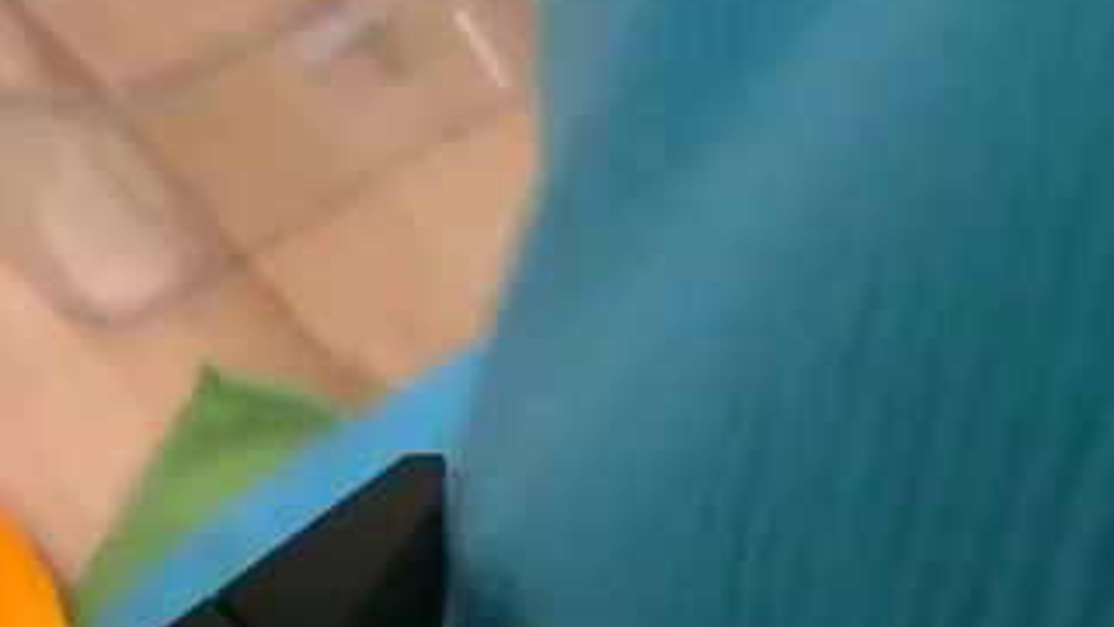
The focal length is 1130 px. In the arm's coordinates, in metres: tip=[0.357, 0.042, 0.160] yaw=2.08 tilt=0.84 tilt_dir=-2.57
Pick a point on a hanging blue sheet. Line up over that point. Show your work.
Hanging blue sheet: at (1007, 297)
Where the gripper would land: (648, 494)
Offset right in the image ≈ 0.020 m
Offset up in the image ≈ -0.002 m
Image right, in the arm's axes = (cos(yaw), sin(yaw)) = (cos(2.08), sin(2.08)) = (-0.487, 0.873)
Image up, in the arm's axes = (-sin(yaw), cos(yaw)) = (-0.873, -0.487)
Move = offset right × image right + offset up × image up = 0.020 × (-0.487, 0.873) + (-0.002) × (-0.873, -0.487) = (-0.008, 0.018) m
Goal = tip + move = (0.357, 0.042) + (-0.008, 0.018) = (0.349, 0.060) m
Length of the move = √((-0.008)² + 0.018²) = 0.01970 m
Lined up before the move (within 0.02 m)? 0.01970 < 0.02, so yes
